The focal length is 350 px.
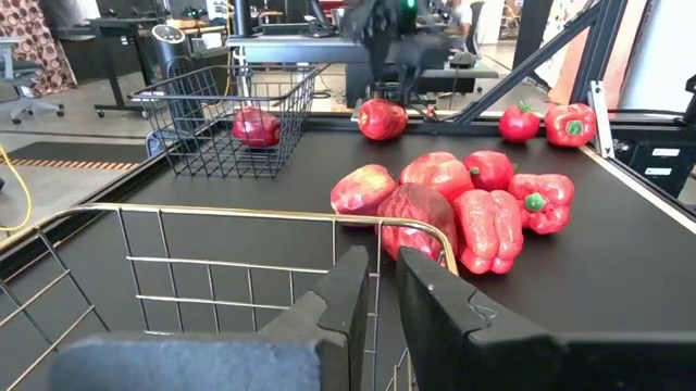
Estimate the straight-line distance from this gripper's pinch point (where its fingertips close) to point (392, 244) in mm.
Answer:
218

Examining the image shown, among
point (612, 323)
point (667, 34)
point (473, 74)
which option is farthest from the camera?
point (667, 34)

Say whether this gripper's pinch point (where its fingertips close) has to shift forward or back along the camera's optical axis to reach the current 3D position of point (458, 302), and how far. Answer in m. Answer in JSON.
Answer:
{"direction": "back", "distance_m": 0.041}

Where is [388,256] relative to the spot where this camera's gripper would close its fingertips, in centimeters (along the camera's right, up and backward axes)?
(2.8, -3.9, -24.2)

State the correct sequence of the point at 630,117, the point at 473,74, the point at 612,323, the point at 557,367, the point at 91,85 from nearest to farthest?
the point at 557,367
the point at 612,323
the point at 630,117
the point at 473,74
the point at 91,85

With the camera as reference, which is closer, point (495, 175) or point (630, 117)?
point (495, 175)

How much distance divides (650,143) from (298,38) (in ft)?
3.044

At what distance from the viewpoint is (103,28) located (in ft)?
10.505

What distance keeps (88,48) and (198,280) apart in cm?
567.0

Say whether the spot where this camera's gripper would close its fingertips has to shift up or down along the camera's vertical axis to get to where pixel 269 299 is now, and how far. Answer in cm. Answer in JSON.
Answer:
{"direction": "down", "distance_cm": 6.9}

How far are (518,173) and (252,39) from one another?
851mm

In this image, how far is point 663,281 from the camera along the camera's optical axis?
1.076 ft

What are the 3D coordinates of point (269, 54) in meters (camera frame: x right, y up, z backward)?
(-0.245, 0.432, -1.051)

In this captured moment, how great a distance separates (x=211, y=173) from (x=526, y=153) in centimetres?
53.1

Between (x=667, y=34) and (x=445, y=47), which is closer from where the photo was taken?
(x=445, y=47)

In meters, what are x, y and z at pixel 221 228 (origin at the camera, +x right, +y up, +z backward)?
(-0.149, -0.034, -0.404)

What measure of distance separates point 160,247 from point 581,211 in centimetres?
50.1

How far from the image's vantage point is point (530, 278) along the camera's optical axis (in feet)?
1.094

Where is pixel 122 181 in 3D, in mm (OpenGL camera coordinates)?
(-314, 23, -480)

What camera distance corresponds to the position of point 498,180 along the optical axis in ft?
1.319

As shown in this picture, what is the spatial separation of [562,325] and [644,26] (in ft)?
11.171

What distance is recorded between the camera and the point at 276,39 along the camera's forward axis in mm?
1037

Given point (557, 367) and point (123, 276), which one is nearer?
point (557, 367)

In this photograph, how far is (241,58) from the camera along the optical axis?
1.072 metres

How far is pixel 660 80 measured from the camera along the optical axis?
2.551 meters

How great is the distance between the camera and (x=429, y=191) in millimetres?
331

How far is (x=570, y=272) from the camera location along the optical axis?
13.43 inches
